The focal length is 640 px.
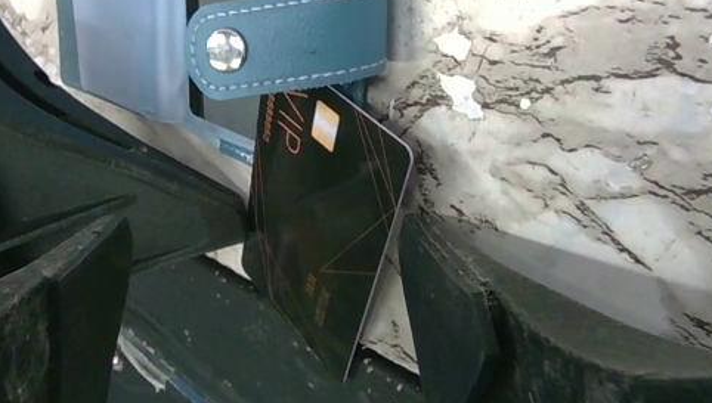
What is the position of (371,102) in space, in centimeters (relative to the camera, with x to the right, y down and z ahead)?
(0.4, -2.4, 15.7)

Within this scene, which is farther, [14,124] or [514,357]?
[14,124]

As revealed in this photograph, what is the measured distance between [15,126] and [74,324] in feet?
0.28

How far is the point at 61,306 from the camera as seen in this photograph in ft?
0.33

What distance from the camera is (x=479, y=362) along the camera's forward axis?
0.10 m

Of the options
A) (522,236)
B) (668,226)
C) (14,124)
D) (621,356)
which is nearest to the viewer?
(621,356)

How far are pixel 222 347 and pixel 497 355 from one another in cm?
16.8

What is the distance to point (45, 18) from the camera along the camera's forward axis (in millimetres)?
298

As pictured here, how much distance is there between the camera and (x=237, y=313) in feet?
0.75

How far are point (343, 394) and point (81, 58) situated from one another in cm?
15.5

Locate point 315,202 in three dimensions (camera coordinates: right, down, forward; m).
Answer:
(-0.011, 0.000, 0.169)

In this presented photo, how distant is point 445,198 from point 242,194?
0.263 ft

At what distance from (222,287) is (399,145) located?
0.372 feet

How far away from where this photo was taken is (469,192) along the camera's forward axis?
0.471 ft

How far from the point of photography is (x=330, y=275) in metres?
0.17

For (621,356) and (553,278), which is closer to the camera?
(621,356)

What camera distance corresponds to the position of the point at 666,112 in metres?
0.11

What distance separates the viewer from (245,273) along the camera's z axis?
0.712ft

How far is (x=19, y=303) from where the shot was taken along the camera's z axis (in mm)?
89

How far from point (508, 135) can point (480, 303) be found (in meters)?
0.05

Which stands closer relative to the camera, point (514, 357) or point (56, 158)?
point (514, 357)

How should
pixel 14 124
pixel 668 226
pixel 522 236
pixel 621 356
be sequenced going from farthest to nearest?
pixel 14 124 > pixel 522 236 > pixel 668 226 > pixel 621 356

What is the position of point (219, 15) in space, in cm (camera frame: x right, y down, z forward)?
(-2.9, -4.0, 13.4)
